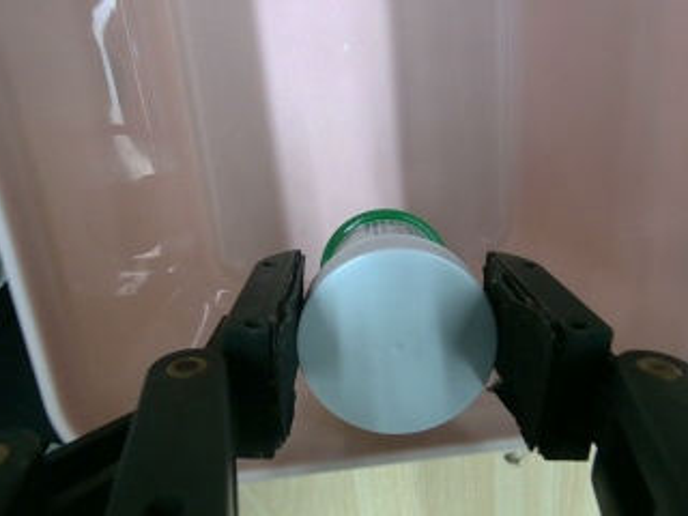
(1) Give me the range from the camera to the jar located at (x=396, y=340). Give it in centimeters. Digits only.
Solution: 8.0
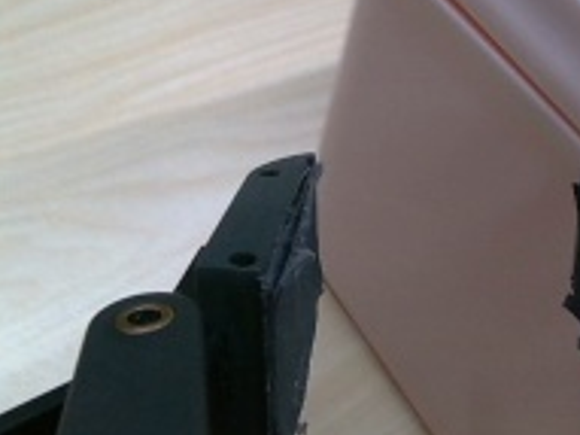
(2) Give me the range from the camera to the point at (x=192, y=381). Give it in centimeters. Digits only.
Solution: 6.4
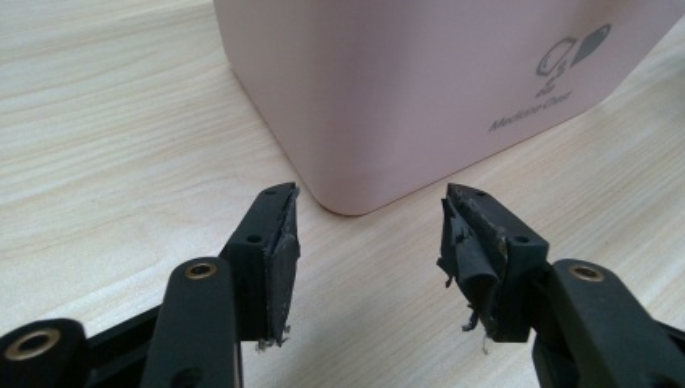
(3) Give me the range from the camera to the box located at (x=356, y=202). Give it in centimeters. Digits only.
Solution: 15.3
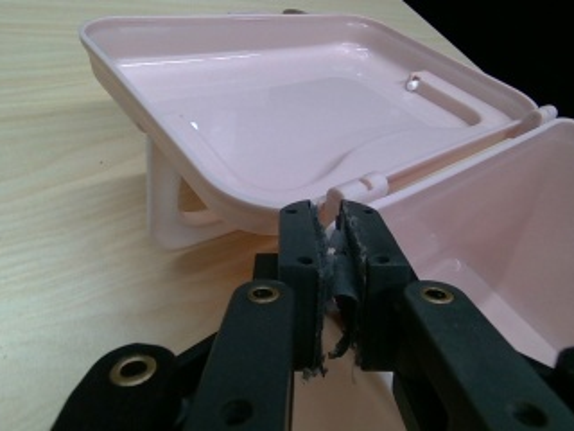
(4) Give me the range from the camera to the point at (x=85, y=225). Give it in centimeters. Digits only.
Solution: 22.1
